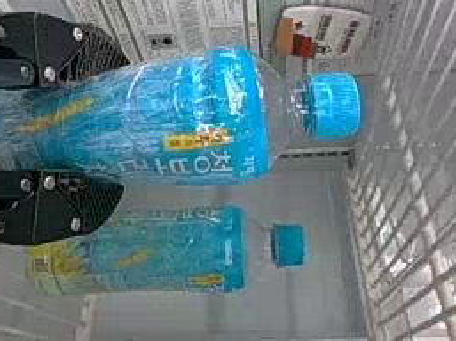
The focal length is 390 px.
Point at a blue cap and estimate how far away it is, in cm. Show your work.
Position in the image: (288, 231)
Edge pixels: (288, 224), (288, 265)
Apparent size = 265 − 224 = 41 px
Physical size ≈ 2.9 cm
Distance from the camera = focal length × physical size ÷ apparent size = 390 × 2.9 ÷ 41 = 27.6 cm
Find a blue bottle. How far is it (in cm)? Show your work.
Position in the image: (199, 249)
Edge pixels: (27, 251), (303, 248)
Apparent size = √((303 − 27)² + (251 − 248)²) = 276 px
Physical size ≈ 20.2 cm
Distance from the camera = focal length × physical size ÷ apparent size = 390 × 20.2 ÷ 276 = 28.5 cm
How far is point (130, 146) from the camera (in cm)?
12.0
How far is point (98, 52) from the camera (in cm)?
15.6
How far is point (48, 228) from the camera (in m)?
0.13
